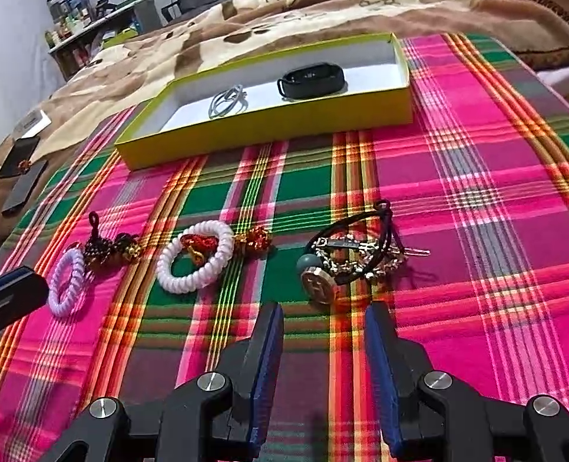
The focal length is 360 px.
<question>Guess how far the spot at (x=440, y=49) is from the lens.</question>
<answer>roughly 36.0 cm</answer>
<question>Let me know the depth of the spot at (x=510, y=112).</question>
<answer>roughly 23.9 cm</answer>
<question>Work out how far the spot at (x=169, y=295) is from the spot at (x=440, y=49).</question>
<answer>roughly 38.7 cm</answer>
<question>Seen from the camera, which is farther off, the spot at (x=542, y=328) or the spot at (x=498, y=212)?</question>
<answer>the spot at (x=498, y=212)</answer>
